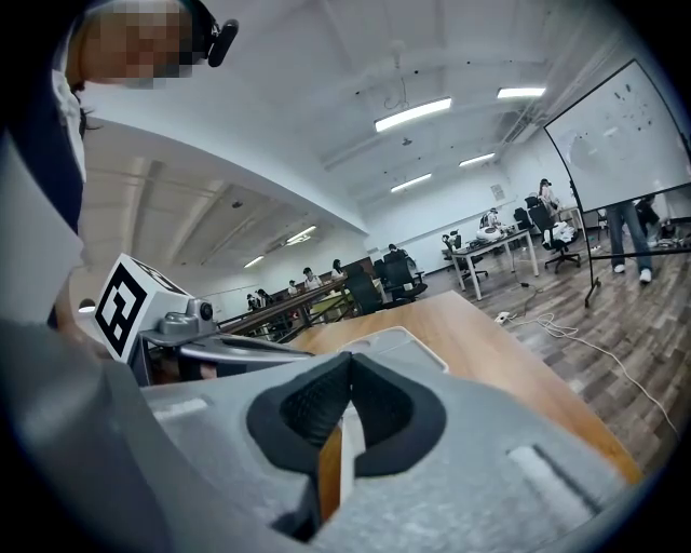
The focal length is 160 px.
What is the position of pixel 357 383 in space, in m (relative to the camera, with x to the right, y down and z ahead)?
(0.007, 0.071, 0.092)

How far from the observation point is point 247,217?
4046mm

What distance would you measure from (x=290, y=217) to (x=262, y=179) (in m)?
3.513

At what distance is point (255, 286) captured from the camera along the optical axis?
5880 millimetres

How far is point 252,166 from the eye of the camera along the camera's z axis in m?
1.425

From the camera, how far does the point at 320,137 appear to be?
8.726 feet

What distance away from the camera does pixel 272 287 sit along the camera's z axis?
597.6cm

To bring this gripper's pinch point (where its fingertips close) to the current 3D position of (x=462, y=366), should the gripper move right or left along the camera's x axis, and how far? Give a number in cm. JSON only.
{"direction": "right", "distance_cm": 26.3}

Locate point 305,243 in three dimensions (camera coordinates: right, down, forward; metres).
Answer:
(-1.639, -1.153, 6.158)

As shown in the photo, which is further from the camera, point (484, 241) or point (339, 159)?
point (339, 159)

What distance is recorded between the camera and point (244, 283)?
18.949ft

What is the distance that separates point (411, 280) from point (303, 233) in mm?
4271

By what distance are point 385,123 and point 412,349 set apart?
2.941m

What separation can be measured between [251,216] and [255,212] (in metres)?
0.199

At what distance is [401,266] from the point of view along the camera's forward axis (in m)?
3.053

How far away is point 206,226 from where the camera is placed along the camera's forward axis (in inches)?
140.45

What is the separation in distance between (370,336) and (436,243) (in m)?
5.948

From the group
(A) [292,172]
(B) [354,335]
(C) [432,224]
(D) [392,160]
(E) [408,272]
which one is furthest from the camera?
(C) [432,224]

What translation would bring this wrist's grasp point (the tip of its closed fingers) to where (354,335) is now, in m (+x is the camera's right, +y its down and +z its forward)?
(0.043, 0.248, 0.652)

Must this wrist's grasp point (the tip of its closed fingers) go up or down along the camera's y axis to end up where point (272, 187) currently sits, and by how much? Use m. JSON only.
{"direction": "up", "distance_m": 1.126}

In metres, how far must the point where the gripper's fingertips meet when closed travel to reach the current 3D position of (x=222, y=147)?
1.979

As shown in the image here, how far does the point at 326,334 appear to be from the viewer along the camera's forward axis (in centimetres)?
92.3

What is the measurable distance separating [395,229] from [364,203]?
1.504 m

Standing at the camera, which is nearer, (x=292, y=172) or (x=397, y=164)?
(x=292, y=172)

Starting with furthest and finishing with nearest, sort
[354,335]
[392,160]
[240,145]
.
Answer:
[392,160] → [240,145] → [354,335]

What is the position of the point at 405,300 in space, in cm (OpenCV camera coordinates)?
(94.6, 44.9, 254.2)

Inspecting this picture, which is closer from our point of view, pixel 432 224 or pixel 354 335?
pixel 354 335
